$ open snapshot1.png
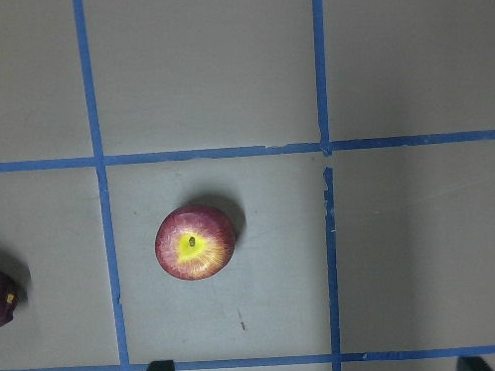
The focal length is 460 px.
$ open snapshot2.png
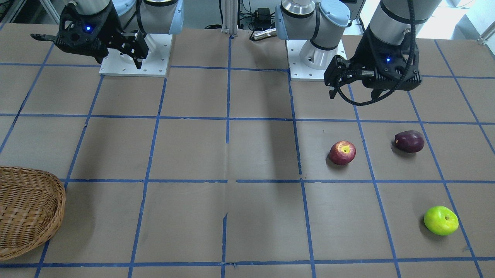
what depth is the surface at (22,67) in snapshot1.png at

Roughly 488 millimetres.

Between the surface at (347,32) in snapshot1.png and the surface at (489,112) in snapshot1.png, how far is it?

Roughly 166 millimetres.

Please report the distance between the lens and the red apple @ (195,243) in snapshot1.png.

Roughly 443 millimetres.

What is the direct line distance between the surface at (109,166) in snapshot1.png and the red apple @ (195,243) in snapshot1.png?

Roughly 134 millimetres.

